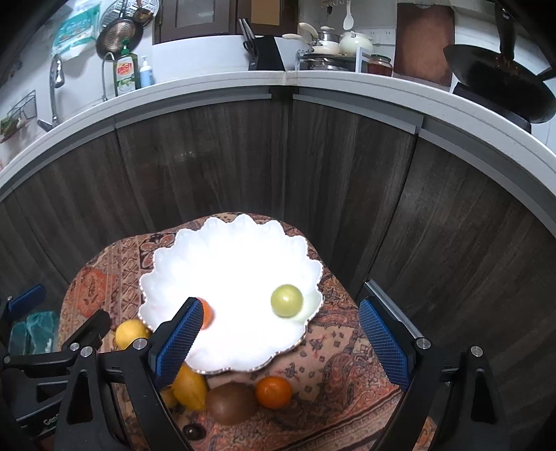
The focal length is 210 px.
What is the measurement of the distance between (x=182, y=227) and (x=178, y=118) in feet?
0.882

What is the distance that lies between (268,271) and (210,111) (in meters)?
0.397

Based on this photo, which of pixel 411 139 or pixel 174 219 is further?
pixel 174 219

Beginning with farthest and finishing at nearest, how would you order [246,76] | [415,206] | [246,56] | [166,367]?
[246,56]
[246,76]
[415,206]
[166,367]

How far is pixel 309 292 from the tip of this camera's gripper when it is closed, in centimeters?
19.3

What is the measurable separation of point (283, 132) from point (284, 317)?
0.493 m

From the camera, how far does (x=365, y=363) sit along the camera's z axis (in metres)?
0.259

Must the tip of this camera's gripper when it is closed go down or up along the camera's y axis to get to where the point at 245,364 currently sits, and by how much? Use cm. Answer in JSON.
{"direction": "down", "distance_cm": 11.4}

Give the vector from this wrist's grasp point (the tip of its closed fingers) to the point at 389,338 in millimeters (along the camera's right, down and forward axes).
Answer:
(43, 4, -57)

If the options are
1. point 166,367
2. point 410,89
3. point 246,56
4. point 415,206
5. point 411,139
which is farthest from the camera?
point 246,56

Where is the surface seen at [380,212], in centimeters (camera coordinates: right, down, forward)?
(17.9, -4.8, 35.4)

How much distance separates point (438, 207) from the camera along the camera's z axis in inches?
9.76

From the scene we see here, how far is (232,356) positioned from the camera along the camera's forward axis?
0.258 m

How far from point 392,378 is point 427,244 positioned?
0.292 m

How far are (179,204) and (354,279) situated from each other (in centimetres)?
50.3

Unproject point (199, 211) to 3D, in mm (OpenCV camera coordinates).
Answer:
(-240, -80, 591)

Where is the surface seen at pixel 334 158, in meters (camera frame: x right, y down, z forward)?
(0.112, -0.168, 0.416)

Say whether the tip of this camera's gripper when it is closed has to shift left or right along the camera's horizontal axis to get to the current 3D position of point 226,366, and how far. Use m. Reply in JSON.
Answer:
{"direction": "left", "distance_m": 0.066}

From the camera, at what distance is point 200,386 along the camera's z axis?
21.3cm

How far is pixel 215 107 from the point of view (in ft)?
1.409

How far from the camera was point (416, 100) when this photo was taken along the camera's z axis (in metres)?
0.197

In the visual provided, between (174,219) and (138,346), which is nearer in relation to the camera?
(138,346)

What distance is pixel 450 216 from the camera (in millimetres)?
232

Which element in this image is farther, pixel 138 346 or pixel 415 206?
pixel 415 206

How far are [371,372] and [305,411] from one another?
4.33 inches

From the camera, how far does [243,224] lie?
403 mm

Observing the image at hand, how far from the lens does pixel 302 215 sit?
2.056ft
